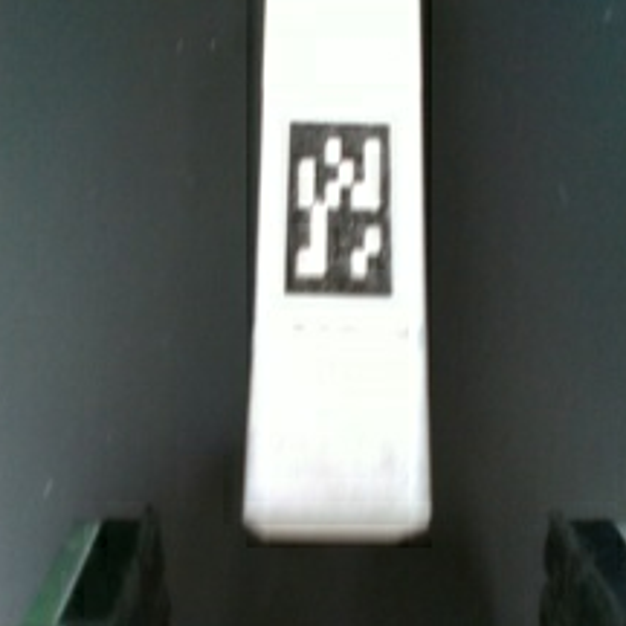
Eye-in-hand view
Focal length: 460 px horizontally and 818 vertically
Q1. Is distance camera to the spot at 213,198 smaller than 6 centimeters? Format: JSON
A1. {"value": false}

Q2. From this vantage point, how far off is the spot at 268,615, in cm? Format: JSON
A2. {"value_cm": 10.1}

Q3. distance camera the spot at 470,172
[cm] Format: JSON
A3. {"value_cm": 11.9}

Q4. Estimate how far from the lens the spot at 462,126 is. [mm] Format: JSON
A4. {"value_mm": 121}

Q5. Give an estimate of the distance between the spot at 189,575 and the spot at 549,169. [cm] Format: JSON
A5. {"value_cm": 10.6}

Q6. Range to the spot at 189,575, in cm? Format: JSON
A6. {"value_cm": 10.3}

